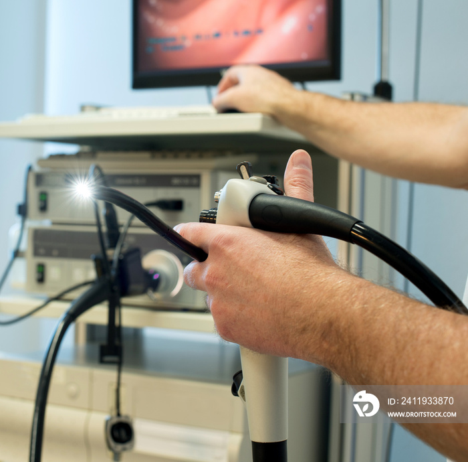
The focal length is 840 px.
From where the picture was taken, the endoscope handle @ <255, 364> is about 68.7 centimetres away.
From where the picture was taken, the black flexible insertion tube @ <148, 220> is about 63.3 centimetres away.
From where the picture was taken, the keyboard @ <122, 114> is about 134.1 centimetres away.
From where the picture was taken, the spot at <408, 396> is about 61.2 centimetres away.
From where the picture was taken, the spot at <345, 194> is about 128.6 centimetres away.
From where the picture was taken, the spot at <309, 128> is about 127.8 centimetres away.
